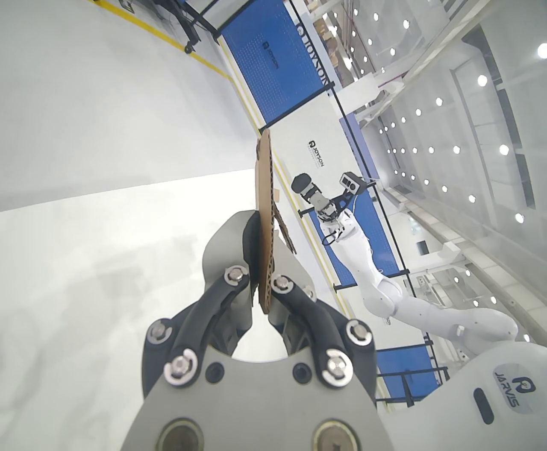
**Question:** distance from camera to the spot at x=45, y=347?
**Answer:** About 176 millimetres.

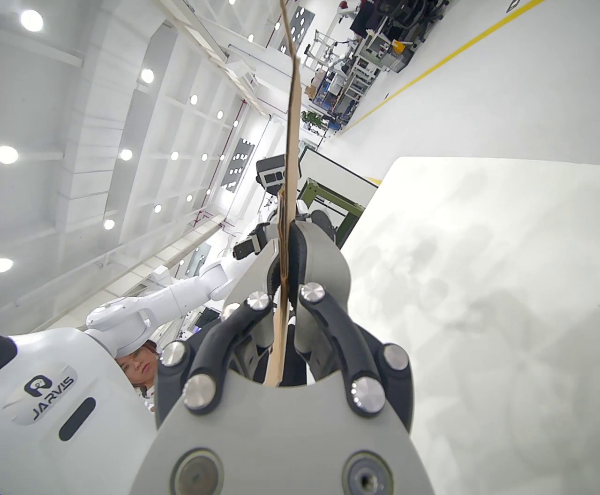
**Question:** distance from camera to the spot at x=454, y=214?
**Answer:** About 333 millimetres.

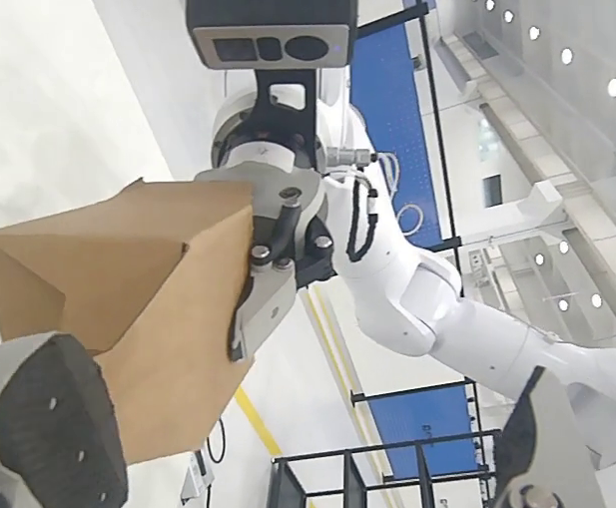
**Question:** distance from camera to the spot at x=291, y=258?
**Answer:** About 230 millimetres.

